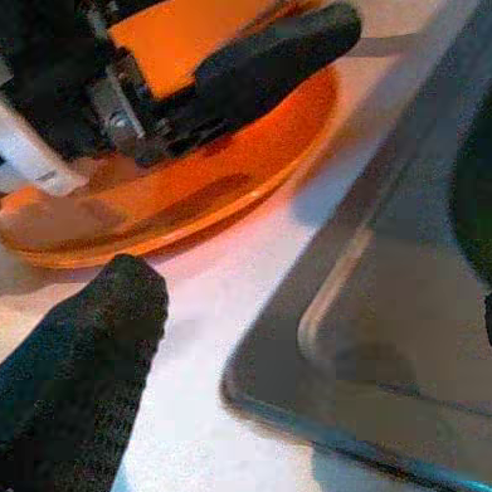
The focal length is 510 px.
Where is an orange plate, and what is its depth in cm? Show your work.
Position in the image: (132, 209)
Edges: (12, 250), (326, 125)
Size in the image = sqrt((326 - 12)^2 + (250 - 125)^2) = 338 px
Real size: about 17.3 cm
Distance = focal length * real size / size in the image = 510 * 17.3 / 338 = 26.1 cm
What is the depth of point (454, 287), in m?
0.159
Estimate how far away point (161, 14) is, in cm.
34.8
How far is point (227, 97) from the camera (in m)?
0.208
